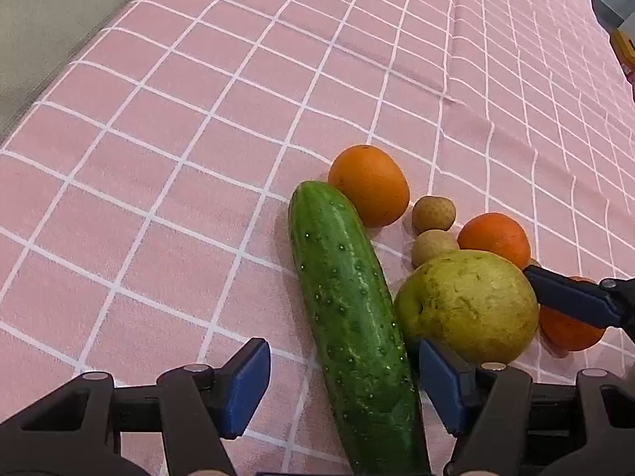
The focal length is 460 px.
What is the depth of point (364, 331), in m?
0.184
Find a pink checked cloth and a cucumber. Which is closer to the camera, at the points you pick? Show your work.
Pink checked cloth: at (120, 239), depth ≈ 19.4 cm
Cucumber: at (375, 404), depth ≈ 17.2 cm
Comparison: 17.2 < 19.4
Answer: cucumber
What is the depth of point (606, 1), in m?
2.323
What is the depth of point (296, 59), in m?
0.301
